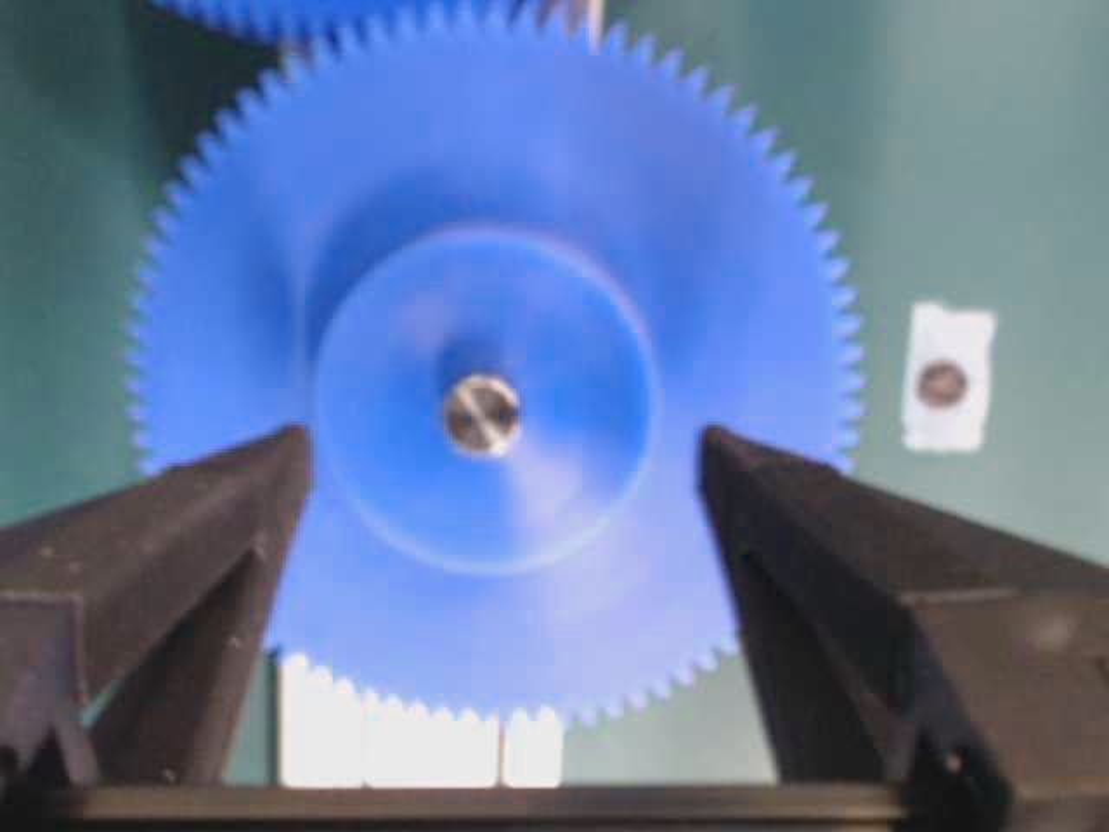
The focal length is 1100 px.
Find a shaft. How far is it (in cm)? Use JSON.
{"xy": [482, 413], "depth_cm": 15.9}
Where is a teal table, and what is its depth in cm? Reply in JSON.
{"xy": [1024, 174], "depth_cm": 23.3}
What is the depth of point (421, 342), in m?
0.174
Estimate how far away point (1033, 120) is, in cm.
23.1
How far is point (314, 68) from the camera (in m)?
0.179
